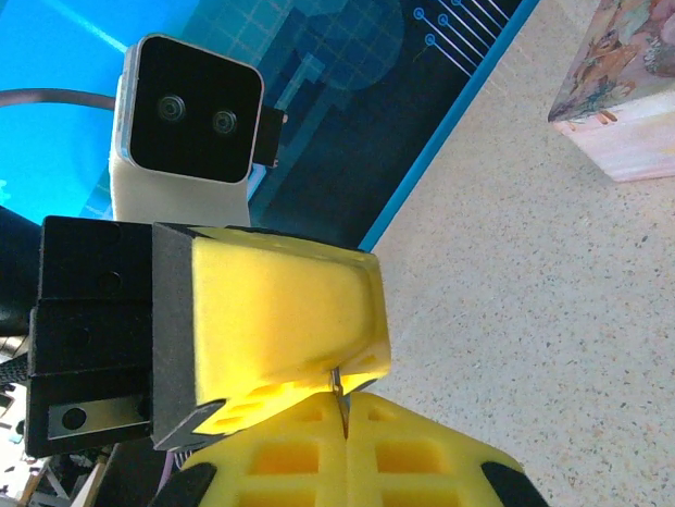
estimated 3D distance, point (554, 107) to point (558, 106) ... 0.3 cm
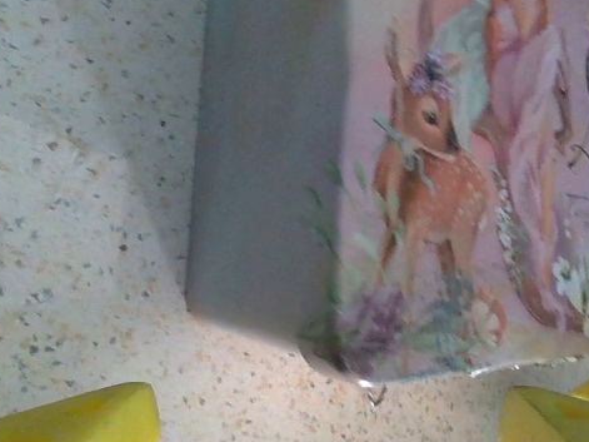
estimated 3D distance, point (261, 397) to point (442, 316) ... 9.6 cm
